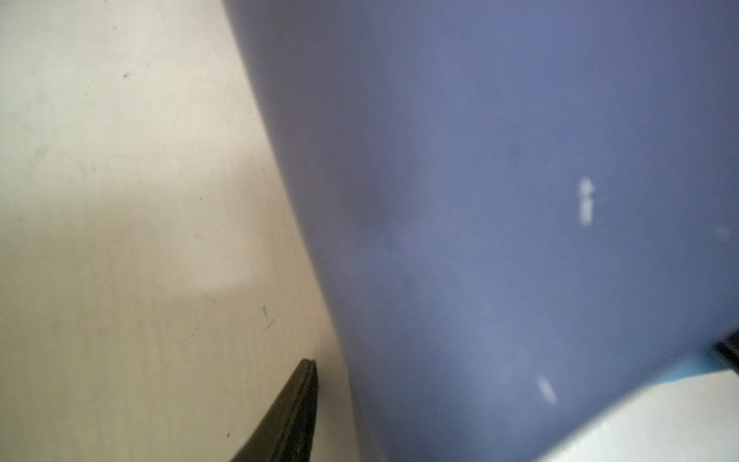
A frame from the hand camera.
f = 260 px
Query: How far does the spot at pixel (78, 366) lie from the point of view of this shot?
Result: 0.087 metres
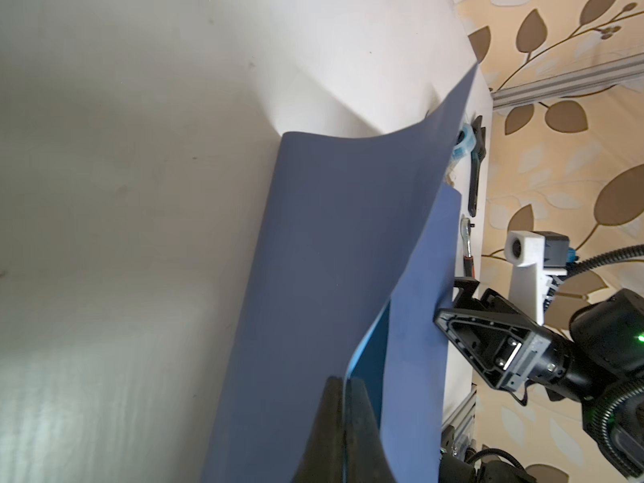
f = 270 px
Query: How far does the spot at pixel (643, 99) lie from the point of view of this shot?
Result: 0.519 metres
